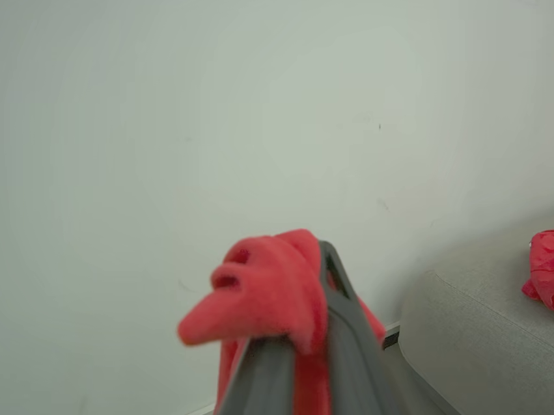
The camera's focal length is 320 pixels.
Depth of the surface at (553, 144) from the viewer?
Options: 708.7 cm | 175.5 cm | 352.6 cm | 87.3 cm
87.3 cm
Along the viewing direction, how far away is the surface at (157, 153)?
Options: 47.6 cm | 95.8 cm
47.6 cm
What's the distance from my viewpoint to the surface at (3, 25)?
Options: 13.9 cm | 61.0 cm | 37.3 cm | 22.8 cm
37.3 cm
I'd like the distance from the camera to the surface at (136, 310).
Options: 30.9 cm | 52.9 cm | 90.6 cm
52.9 cm
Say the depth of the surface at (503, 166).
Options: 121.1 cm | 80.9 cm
80.9 cm
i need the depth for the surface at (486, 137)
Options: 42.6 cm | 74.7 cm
74.7 cm
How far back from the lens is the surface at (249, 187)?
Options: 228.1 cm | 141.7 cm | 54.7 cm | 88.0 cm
54.7 cm
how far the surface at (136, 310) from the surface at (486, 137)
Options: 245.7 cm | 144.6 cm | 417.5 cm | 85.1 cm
85.1 cm
